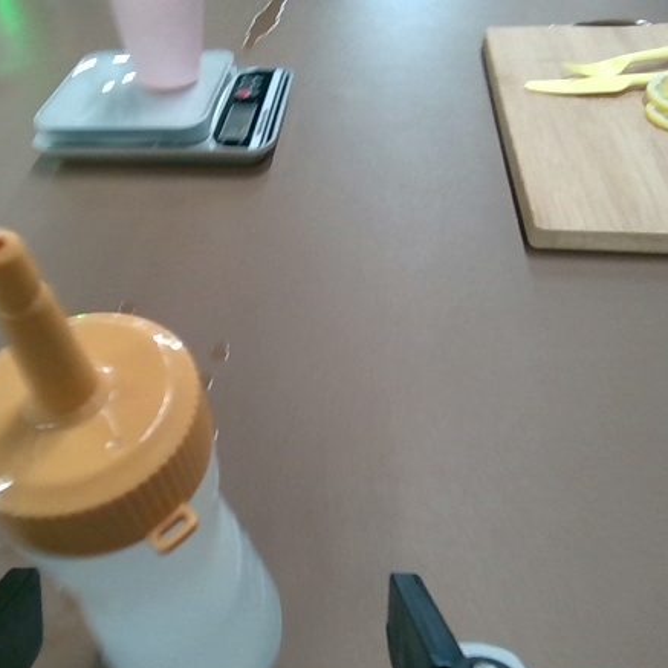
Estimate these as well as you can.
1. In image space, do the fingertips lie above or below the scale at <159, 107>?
below
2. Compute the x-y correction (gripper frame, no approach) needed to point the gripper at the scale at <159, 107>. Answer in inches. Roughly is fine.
left: 3 inches and up: 9 inches
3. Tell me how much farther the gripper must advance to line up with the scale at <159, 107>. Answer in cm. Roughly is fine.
about 35 centimetres
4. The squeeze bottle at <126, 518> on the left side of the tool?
yes
